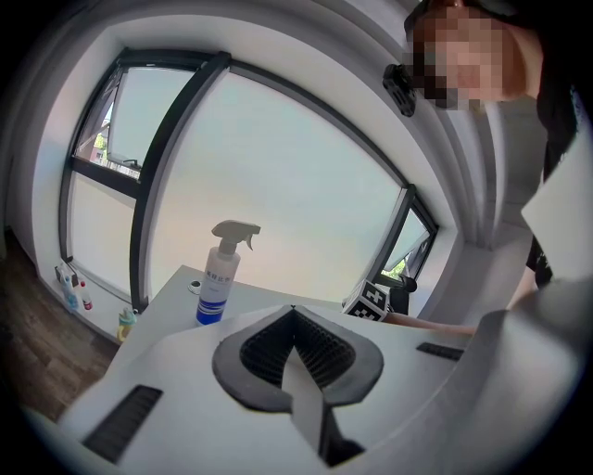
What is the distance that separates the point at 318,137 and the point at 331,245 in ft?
2.322

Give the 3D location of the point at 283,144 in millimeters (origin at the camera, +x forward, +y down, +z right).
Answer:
(695, -532, -55)

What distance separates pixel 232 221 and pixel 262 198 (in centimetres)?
54.6

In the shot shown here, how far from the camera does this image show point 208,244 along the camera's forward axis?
71.5cm

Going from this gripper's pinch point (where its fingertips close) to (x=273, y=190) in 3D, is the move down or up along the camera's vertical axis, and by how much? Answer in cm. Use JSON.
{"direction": "up", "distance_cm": 32.2}

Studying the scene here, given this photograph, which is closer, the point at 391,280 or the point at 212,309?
the point at 212,309

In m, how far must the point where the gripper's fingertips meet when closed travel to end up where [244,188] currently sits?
0.724

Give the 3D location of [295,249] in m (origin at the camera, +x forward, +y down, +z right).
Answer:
(0.880, 0.064, 0.008)

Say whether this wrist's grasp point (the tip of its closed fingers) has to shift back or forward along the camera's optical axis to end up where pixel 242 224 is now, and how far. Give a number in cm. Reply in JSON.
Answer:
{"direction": "forward", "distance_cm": 13.5}

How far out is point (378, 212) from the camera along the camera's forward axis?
1.023 m

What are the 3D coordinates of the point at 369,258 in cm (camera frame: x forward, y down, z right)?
(112.2, 16.9, 65.5)

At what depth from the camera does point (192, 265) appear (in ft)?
2.330

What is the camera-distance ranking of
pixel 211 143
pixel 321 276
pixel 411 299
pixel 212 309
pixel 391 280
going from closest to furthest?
pixel 212 309 < pixel 211 143 < pixel 321 276 < pixel 391 280 < pixel 411 299

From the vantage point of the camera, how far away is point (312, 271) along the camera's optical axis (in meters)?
0.969

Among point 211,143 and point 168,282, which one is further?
point 211,143

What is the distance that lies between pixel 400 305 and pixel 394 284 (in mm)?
217

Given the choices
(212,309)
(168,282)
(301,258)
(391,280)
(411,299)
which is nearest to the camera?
(212,309)

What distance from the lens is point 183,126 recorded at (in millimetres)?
483

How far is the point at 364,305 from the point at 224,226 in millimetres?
277

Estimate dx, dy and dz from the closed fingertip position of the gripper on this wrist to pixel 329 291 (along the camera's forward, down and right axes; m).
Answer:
(0.971, 0.378, 0.282)

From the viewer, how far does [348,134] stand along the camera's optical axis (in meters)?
0.758

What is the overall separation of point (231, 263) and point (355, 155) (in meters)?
1.018

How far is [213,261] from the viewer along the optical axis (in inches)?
8.80

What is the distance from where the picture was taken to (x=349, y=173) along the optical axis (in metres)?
0.860

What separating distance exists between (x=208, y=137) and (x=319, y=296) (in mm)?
1279

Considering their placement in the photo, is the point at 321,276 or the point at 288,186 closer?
the point at 288,186

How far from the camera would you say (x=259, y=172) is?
699 mm
